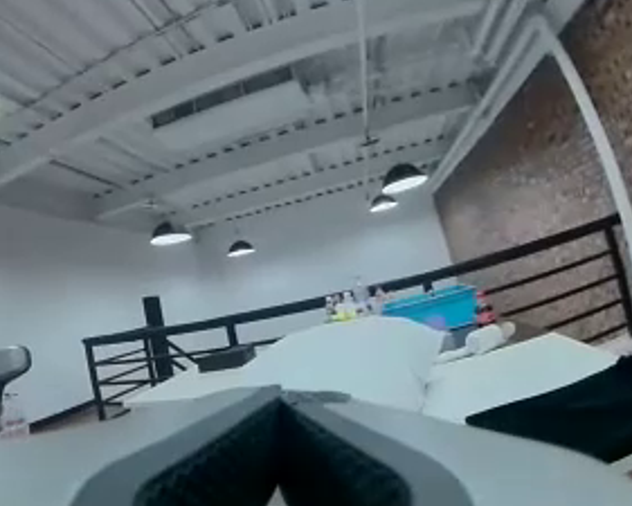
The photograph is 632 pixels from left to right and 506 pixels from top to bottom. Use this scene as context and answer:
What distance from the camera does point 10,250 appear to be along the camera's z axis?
303.3 cm

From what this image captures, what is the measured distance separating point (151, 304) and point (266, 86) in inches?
108.72

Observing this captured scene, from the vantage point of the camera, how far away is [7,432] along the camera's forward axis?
245.4 centimetres

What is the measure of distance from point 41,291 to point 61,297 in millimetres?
307

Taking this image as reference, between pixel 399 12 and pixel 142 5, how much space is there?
1756mm

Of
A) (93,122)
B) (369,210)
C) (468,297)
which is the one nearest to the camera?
(468,297)

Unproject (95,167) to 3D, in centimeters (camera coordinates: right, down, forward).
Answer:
(-272.7, -103.1, 361.4)

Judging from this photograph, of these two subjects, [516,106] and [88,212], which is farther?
[88,212]

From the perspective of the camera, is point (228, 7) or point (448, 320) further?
point (228, 7)

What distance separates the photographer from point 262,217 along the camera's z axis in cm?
546.3

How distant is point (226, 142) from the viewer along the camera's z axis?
3.964m

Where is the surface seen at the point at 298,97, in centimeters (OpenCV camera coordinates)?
(-14.1, -134.8, 276.5)

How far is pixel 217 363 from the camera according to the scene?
1581mm

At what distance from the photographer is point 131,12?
1708mm

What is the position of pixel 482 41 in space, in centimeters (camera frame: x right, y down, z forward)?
(139.6, -168.3, 234.9)

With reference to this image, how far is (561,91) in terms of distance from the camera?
228.5 cm

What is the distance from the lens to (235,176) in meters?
4.805

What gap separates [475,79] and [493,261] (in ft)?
8.954

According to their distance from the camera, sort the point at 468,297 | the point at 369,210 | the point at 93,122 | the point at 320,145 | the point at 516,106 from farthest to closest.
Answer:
the point at 369,210 → the point at 320,145 → the point at 516,106 → the point at 93,122 → the point at 468,297

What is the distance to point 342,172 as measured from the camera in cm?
499.6

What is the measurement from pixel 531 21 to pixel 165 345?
4660 mm

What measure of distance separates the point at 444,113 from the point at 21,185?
207.01 inches

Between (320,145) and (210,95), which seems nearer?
(210,95)
